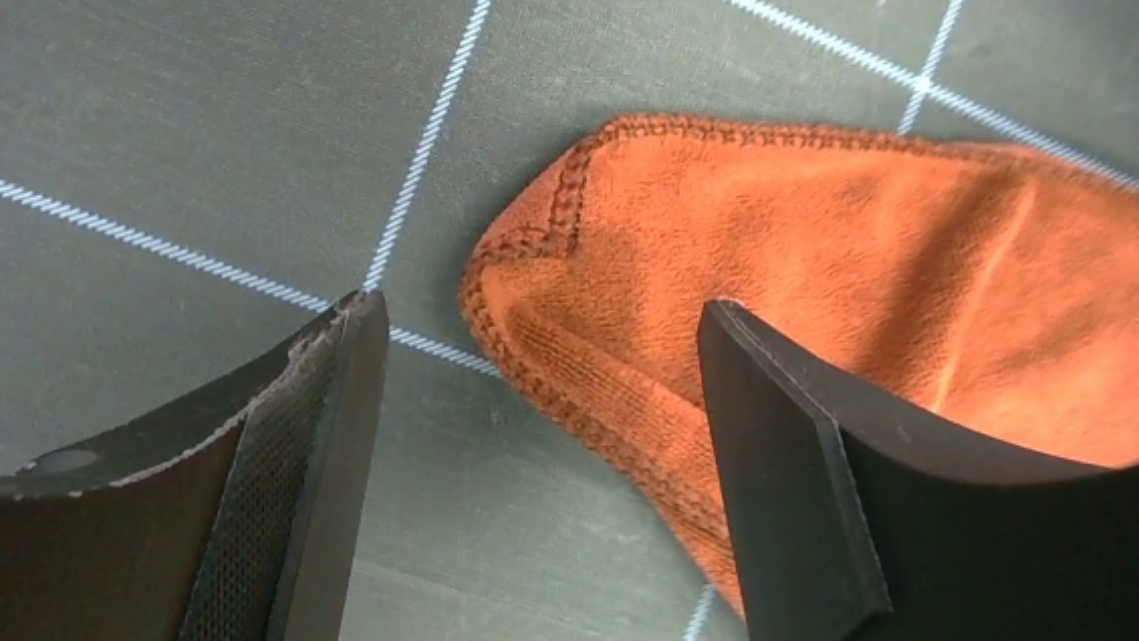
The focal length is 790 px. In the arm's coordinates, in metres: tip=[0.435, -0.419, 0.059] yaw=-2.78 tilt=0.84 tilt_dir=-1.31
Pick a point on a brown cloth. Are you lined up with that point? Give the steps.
Brown cloth: pixel (1017, 293)
Where the gripper would land if lowered straight down: (528, 293)
Gap right in the image ≈ 0.127 m
Gap up in the image ≈ -0.004 m
Image right, in the arm's axes = (cos(yaw), sin(yaw)) = (cos(-2.78), sin(-2.78)) = (-0.935, -0.354)
Image up, in the arm's axes = (-sin(yaw), cos(yaw)) = (0.354, -0.935)
Move = gap right * image right + gap up * image up = 0.127 * (-0.935, -0.354) + (-0.004) * (0.354, -0.935) = (-0.120, -0.041) m
Goal = tip + move = (0.435, -0.419) + (-0.120, -0.041) = (0.315, -0.460) m
Length of the move = sqrt((-0.120)^2 + (-0.041)^2) = 0.127 m
Lined up (within 0.02 m)? 0.127 >= 0.02, so no
